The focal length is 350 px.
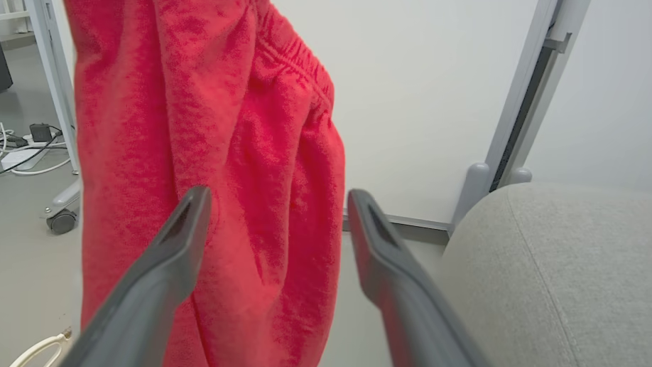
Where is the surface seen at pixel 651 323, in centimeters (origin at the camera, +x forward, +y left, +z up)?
(27.2, -24.0, -10.4)

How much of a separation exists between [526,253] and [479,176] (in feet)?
1.37

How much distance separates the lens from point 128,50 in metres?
0.10

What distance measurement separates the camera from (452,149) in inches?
29.28

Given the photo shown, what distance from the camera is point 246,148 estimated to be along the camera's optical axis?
13.6 cm

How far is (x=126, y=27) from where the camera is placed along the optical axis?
0.326 feet

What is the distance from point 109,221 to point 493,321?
35.5 centimetres

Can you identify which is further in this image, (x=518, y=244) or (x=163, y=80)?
(x=518, y=244)

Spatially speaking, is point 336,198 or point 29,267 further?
point 29,267

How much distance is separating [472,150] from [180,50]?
0.73 meters

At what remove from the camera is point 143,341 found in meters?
0.06

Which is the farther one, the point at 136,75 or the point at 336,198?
the point at 336,198

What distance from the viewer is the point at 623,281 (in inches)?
12.20

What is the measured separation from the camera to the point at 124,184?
112 mm

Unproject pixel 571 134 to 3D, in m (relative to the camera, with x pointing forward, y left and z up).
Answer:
(0.700, -0.461, 0.092)

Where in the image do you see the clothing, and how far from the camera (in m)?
(199, 104), 0.102 m

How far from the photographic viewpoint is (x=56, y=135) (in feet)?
3.87

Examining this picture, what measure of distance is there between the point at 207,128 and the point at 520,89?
0.70 m
